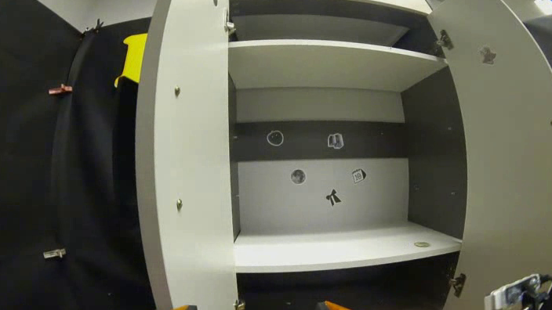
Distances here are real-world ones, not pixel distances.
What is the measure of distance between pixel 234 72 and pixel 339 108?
31.3 cm

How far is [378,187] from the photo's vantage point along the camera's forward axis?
66.9 cm

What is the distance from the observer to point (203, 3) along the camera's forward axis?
10.28 inches

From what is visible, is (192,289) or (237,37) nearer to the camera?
(192,289)

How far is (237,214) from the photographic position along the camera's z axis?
60.2cm

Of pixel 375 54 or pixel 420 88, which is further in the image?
pixel 420 88

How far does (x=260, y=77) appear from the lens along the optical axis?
0.624 metres

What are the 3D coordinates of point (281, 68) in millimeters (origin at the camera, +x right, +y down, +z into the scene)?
(15, -237, 570)

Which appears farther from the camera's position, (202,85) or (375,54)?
(375,54)

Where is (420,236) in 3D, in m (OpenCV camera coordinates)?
(0.333, 0.193, 0.472)

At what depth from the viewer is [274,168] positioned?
67.0 cm

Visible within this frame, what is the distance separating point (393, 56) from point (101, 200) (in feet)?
3.577

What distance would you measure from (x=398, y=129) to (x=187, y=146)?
2.173 feet

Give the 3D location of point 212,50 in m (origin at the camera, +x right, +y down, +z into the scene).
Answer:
(-0.084, -0.169, 0.316)

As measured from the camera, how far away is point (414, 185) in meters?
0.638

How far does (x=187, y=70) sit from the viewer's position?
22.0cm

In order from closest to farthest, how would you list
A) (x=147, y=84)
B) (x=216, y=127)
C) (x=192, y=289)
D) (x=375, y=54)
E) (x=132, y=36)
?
(x=147, y=84) < (x=192, y=289) < (x=216, y=127) < (x=375, y=54) < (x=132, y=36)

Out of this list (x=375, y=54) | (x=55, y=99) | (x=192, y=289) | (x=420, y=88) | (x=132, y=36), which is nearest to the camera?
(x=192, y=289)

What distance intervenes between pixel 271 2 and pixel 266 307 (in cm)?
82.6

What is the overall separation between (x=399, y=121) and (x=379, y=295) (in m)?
0.563

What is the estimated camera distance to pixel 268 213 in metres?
0.654

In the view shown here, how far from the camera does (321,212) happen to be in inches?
25.87

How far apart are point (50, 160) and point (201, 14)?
0.943m
